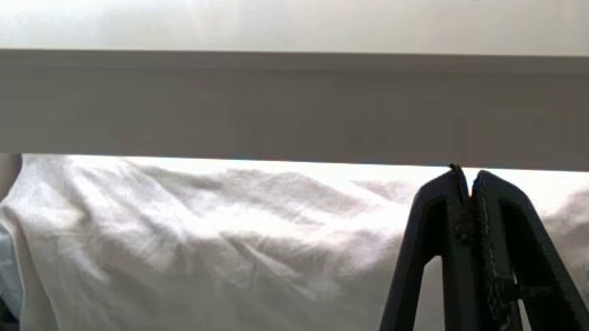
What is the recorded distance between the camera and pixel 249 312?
883 millimetres

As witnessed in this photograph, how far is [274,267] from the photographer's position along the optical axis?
0.860 meters

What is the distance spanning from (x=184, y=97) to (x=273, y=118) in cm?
7.0

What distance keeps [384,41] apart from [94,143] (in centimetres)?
26.4

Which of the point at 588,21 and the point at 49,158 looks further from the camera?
the point at 49,158

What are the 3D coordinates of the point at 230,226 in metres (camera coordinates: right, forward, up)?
(-0.073, 0.890, -0.074)

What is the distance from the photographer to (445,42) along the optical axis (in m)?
0.519

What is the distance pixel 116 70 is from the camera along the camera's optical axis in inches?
23.13

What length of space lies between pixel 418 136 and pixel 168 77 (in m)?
0.192

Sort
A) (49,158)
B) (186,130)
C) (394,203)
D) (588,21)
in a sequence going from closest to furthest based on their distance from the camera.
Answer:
(588,21) < (186,130) < (394,203) < (49,158)

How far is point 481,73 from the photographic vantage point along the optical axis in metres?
0.508

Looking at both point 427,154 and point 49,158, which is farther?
point 49,158

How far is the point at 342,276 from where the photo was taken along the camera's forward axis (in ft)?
2.720

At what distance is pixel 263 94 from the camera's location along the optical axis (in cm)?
56.7

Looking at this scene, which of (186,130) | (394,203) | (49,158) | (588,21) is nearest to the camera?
(588,21)

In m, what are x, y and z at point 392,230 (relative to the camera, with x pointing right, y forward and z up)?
(0.110, 0.817, -0.073)

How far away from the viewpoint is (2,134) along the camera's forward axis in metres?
0.663

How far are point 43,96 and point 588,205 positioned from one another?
1.780ft

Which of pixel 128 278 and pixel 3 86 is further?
pixel 128 278

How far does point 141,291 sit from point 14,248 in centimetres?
16.2

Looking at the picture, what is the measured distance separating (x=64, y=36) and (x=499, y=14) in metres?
0.331

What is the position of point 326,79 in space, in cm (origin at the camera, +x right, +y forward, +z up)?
(2.5, 54.3, 6.2)

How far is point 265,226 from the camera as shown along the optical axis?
879 mm
